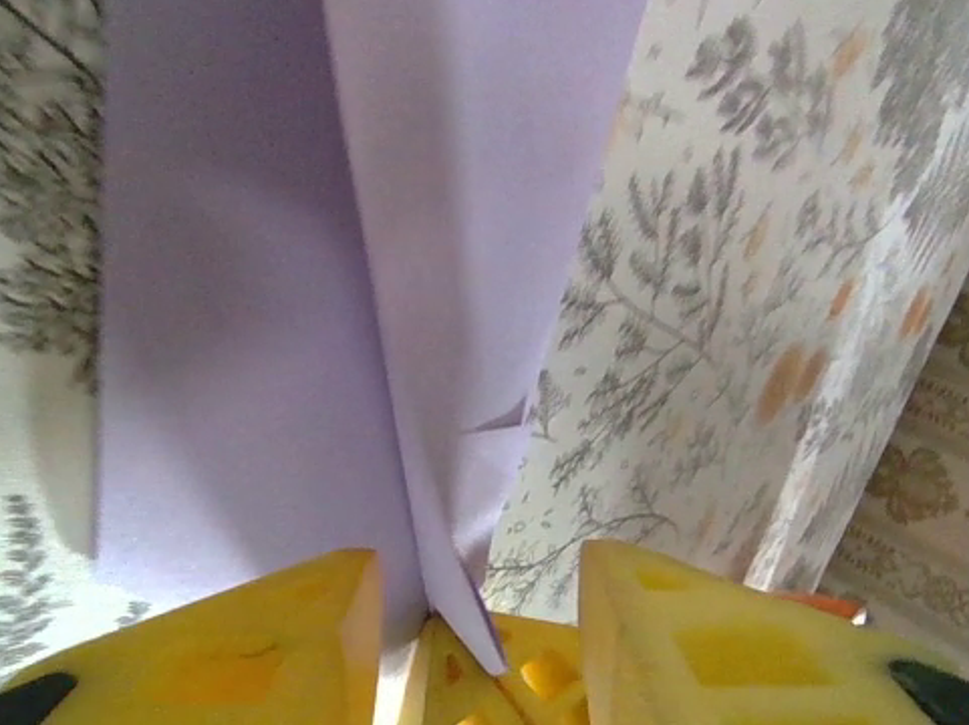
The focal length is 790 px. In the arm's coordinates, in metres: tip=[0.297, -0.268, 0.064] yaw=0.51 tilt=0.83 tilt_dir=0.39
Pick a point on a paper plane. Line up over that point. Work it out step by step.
Paper plane: at (279, 214)
Going straight down, the gripper lands at: (246, 408)
Error right in the image ≈ 0.011 m
Error up in the image ≈ 0.029 m
Image right, in the arm's axes = (cos(yaw), sin(yaw)) = (cos(0.51), sin(0.51)) = (0.873, 0.488)
Image up, in the arm's axes = (-sin(yaw), cos(yaw)) = (-0.488, 0.873)
Move = error right × image right + error up × image up = 0.011 × (0.873, 0.488) + 0.029 × (-0.488, 0.873) = (-0.005, 0.031) m
Target = tip + move = (0.297, -0.268) + (-0.005, 0.031) = (0.292, -0.237) m
Distance to move = √((-0.005)² + 0.031²) = 0.031 m
Lined up before the move (within 0.02 m)? 0.031 ≥ 0.02, so no
